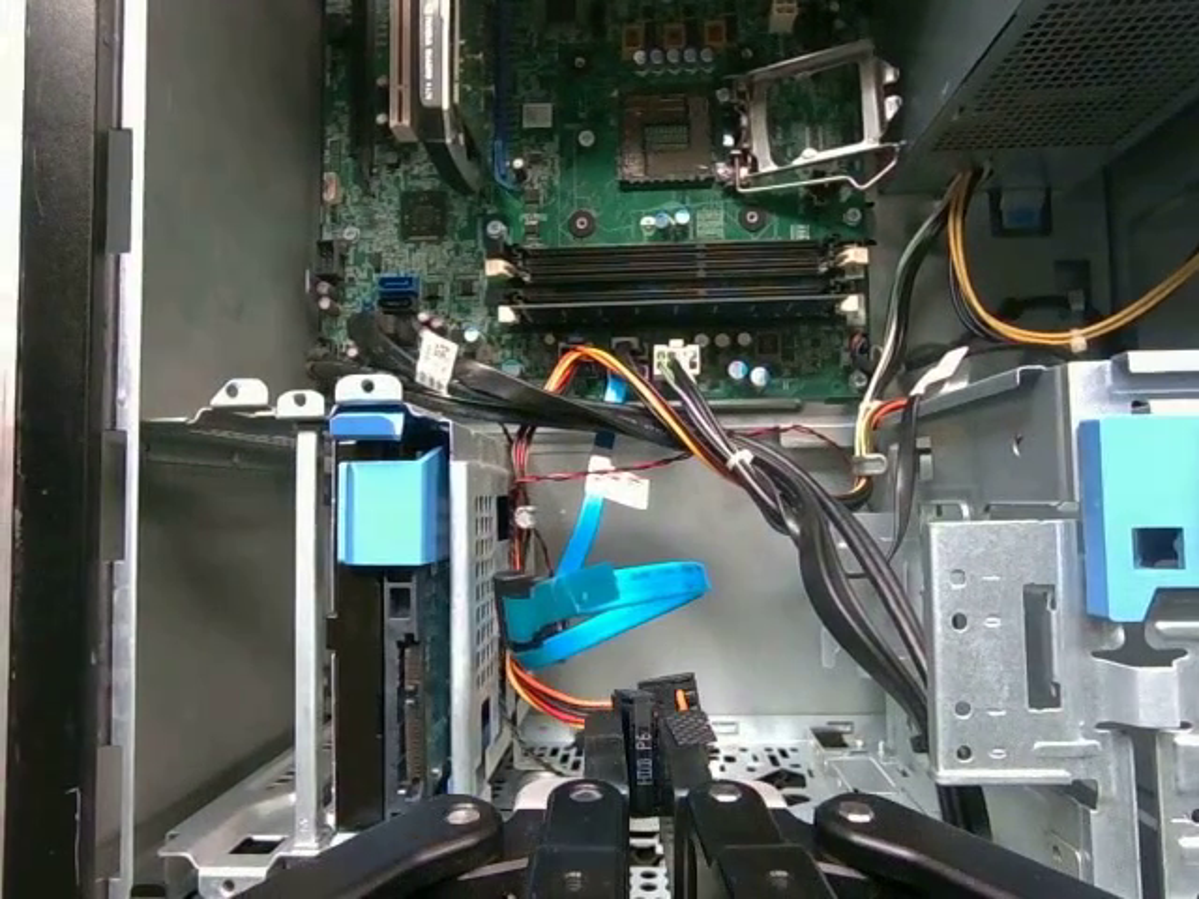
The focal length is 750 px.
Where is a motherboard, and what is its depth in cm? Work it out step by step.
Pixel: (572, 210)
Edge pixels: (325, 201), (866, 201)
Size in the image = 866 − 325 = 541 px
Actual size ≈ 24.0 cm
Distance from the camera = focal length × actual size / size in the image = 750 × 24.0 / 541 = 33.3 cm
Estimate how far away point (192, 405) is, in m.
0.226
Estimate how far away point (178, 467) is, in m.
0.238
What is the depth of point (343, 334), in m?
0.335
